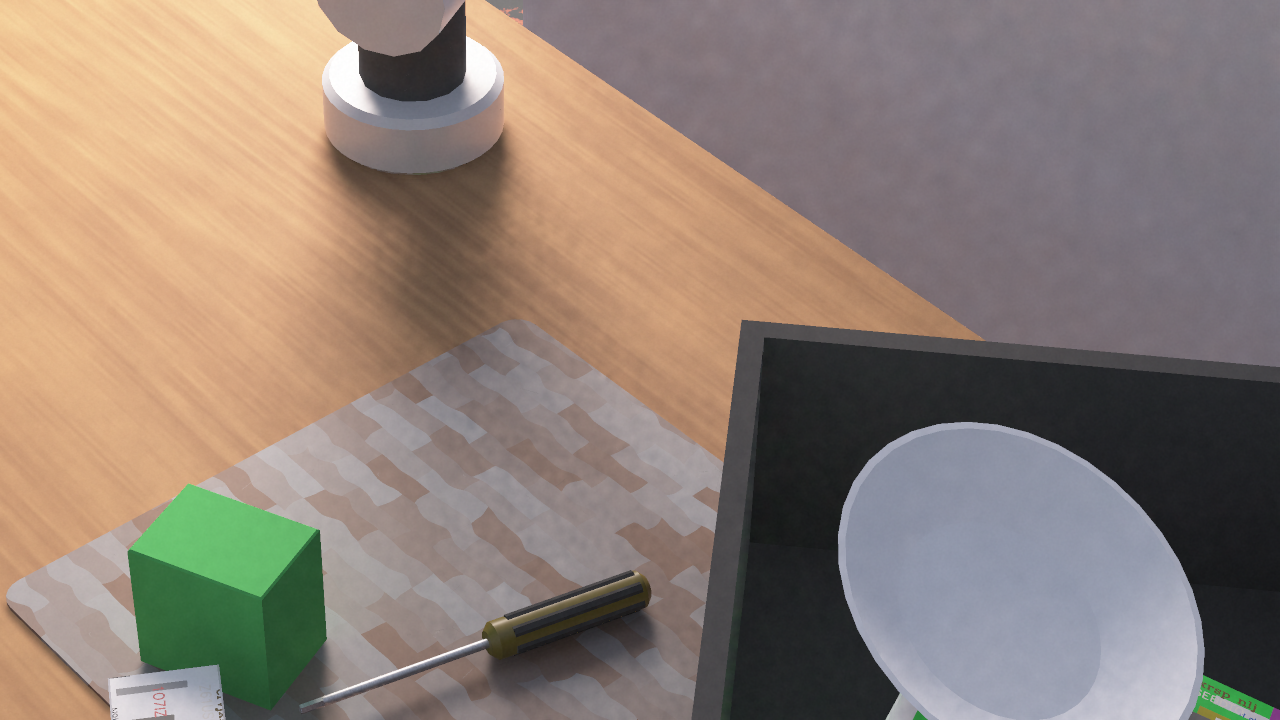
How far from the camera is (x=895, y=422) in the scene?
1.178m

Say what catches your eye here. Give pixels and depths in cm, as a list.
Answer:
- plate (1015, 583): 106.6 cm
- block (229, 593): 111.4 cm

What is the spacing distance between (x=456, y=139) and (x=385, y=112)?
0.039m

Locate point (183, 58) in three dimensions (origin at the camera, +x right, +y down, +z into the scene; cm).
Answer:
(-24.9, -16.5, 152.1)

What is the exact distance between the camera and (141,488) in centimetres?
125.4

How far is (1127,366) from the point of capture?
114.8 cm

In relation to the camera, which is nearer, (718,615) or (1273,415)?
(718,615)

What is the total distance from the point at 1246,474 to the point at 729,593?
0.264m

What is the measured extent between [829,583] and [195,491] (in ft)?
0.906

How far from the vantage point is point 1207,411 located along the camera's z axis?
3.792ft

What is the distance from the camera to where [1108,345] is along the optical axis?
155.5 centimetres

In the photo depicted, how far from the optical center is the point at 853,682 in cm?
116.7

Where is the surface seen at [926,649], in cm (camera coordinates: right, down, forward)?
(10.6, 10.7, 103.2)

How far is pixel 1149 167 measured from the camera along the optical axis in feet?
4.825

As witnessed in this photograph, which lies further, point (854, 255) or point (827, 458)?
point (854, 255)

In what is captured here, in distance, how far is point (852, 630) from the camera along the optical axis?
1190 millimetres

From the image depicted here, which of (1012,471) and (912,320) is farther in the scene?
(912,320)

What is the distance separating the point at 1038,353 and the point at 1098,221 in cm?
38.3
